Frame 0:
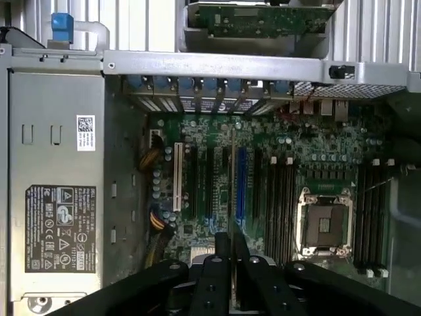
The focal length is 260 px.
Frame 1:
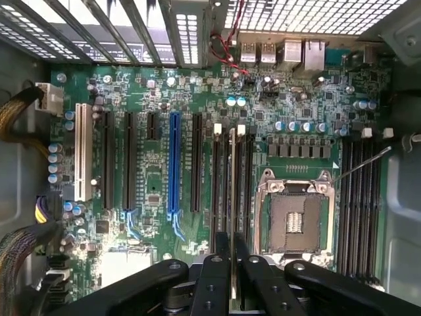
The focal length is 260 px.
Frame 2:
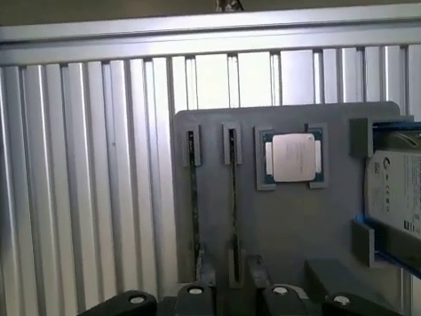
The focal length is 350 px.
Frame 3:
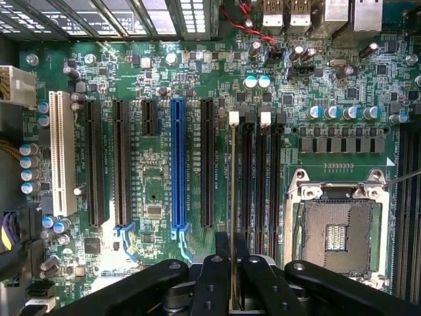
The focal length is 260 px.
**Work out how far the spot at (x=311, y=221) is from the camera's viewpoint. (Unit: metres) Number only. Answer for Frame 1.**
0.249

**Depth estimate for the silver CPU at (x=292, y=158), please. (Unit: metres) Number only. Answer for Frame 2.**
0.310

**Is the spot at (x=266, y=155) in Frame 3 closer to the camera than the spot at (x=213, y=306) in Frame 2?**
no

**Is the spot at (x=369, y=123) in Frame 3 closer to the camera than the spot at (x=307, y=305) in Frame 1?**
no

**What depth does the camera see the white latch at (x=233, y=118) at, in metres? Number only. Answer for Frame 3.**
0.169

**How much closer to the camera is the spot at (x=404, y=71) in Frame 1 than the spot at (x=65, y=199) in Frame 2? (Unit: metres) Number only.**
0.103

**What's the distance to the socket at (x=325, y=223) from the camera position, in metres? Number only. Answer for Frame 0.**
0.348

